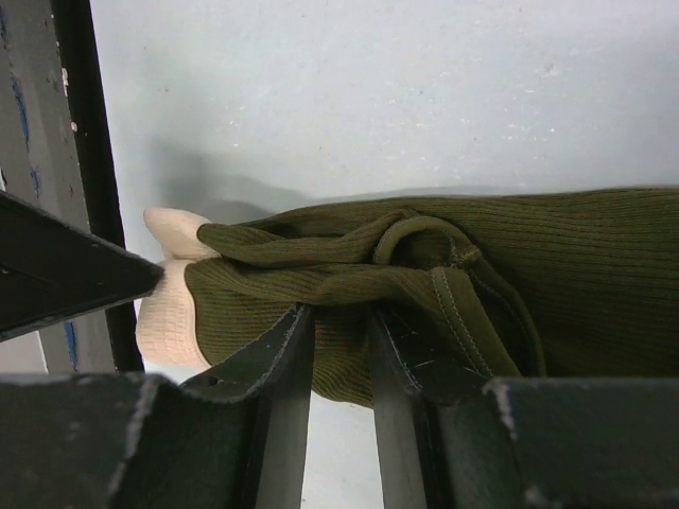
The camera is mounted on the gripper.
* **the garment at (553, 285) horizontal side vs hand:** Right.
